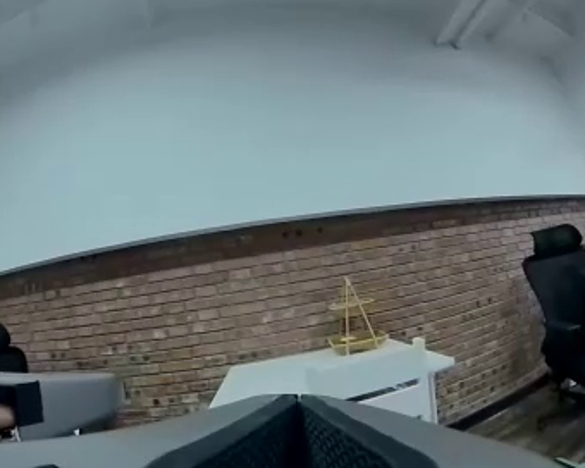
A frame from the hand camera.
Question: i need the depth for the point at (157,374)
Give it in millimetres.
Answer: 1127 millimetres.

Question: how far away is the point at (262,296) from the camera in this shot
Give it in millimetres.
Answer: 1273 millimetres.

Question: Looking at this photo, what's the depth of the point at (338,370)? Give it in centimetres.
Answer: 64.4 centimetres.

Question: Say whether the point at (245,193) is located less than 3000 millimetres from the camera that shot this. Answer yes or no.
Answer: Yes.

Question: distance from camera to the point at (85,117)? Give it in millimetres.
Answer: 1331 millimetres.

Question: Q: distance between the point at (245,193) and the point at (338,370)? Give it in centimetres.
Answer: 91.7 centimetres.

